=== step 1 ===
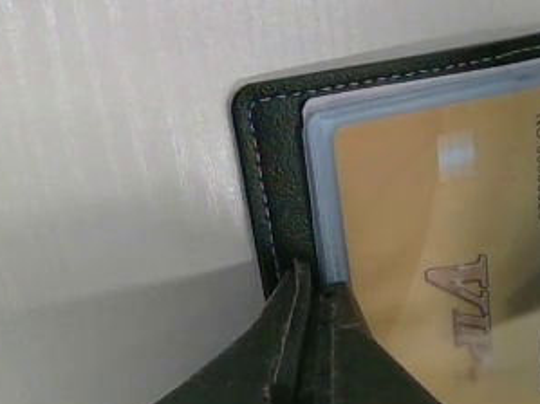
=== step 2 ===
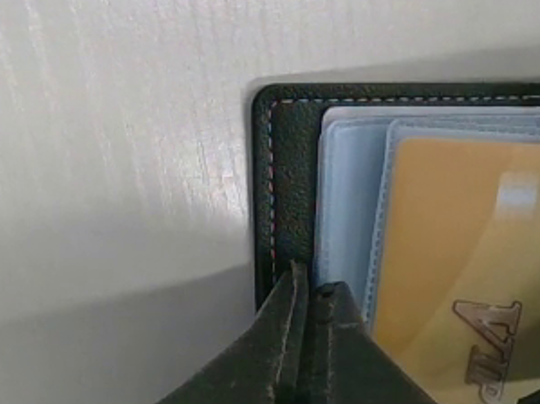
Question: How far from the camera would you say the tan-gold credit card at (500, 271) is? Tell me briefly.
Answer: It's about 5.7 inches away.

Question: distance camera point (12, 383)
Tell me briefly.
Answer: I'd say 5.3 inches.

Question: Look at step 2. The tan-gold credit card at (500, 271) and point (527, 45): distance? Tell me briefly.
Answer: Best guess: 2.2 inches.

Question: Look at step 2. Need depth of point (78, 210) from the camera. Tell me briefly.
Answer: The depth is 5.2 inches.

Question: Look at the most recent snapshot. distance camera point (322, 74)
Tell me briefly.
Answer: I'd say 5.7 inches.

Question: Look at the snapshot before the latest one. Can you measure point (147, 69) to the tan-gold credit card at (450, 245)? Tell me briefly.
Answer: About 2.9 inches apart.

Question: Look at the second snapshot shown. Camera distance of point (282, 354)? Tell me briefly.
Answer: Roughly 3.9 inches.

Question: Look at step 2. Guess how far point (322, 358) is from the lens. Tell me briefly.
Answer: Around 3.9 inches.

